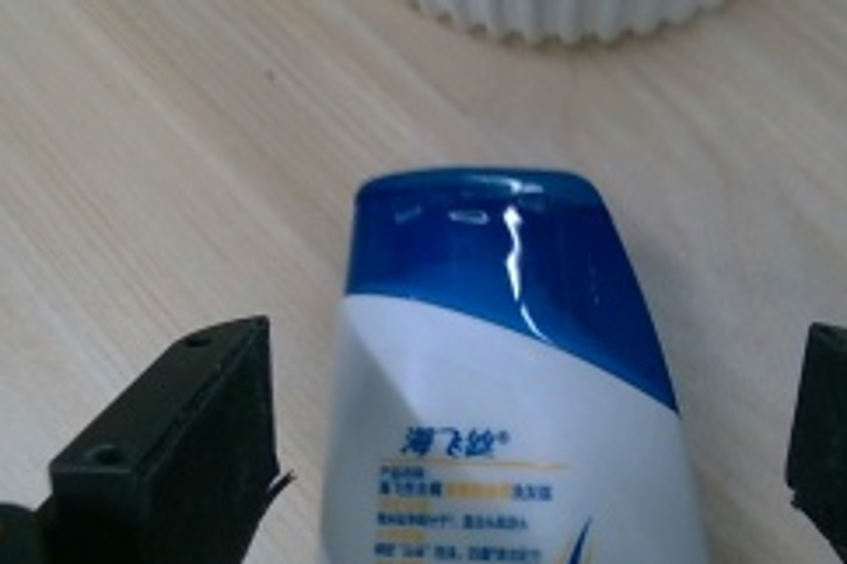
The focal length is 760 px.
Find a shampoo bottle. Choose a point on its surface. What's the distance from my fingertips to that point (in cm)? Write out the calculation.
Where the fingertips would meet: at (517, 352), depth ≈ 11.2 cm
Shampoo bottle: at (512, 481), depth ≈ 10.1 cm
Forward = object depth - fingertip depth = 10.1 - 11.2 = -1.1 cm
Right of the fingertips ≈ -0.1 cm
Down from the fingertips ≈ 1.7 cm
Straight-line distance = √(forward² + right² + down²) = √((-1.1)² + (-0.1)² + 1.7²) = 2.0 cm
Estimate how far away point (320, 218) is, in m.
0.153
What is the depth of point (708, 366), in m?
0.139
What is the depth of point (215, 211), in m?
0.156
